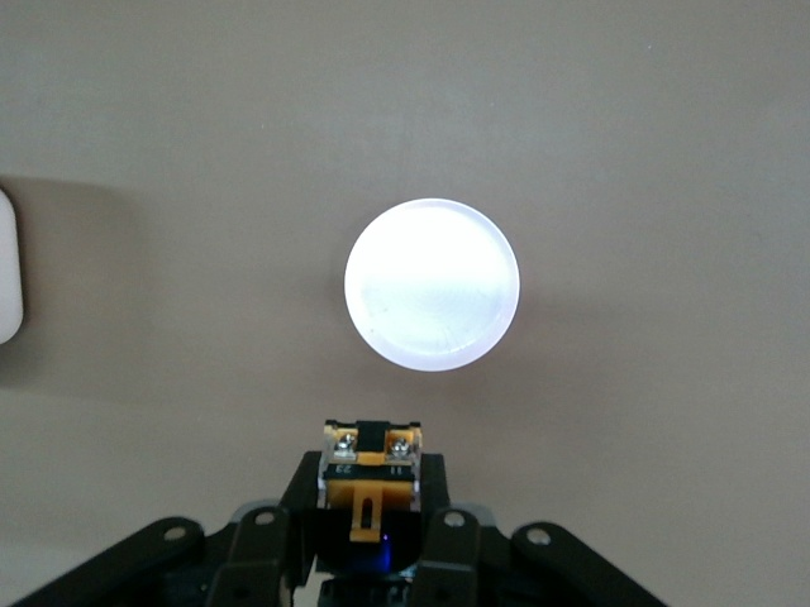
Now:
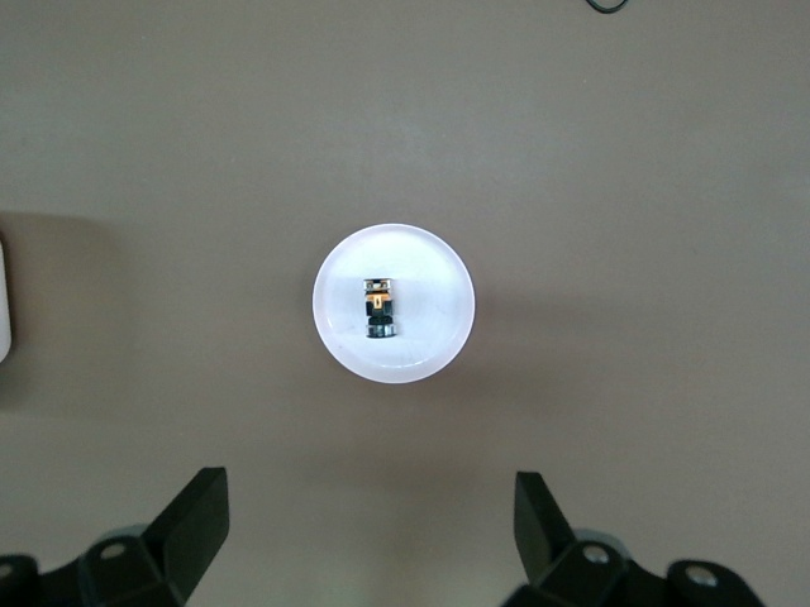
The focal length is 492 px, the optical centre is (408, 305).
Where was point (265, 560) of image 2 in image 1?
hidden
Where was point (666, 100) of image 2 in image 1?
[738, 70]
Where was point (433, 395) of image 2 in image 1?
[469, 384]
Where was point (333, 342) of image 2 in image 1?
[365, 325]
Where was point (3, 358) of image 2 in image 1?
[15, 331]
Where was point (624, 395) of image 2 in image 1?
[674, 390]
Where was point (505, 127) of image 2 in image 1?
[560, 96]
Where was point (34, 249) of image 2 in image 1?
[48, 217]
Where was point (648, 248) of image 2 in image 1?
[709, 233]
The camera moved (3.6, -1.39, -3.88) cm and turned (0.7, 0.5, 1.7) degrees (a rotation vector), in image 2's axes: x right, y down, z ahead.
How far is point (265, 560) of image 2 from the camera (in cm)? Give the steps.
Same point in image 1: hidden, so can't triangulate
Estimated depth ≈ 64.8 cm
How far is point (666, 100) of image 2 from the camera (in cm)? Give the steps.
Same point in image 1: (738, 70)
Lens distortion: small
Corrected for the turn = (738, 70) rotated by (-0.7, -0.5, -1.7) degrees = (723, 69)
Disparity in x = 723 − 666 = 57 px
Pixels from centre = 723 − 408 = 315 px
Depth = (focal length × move right − pixels from centre × move ahead) ÷ disparity = (492 × 3.6 − 315 × (-3.88)) ÷ 57 = (1771.2 − (-1222.2)) ÷ 57 = 2993.4 ÷ 57 = 52.5 cm
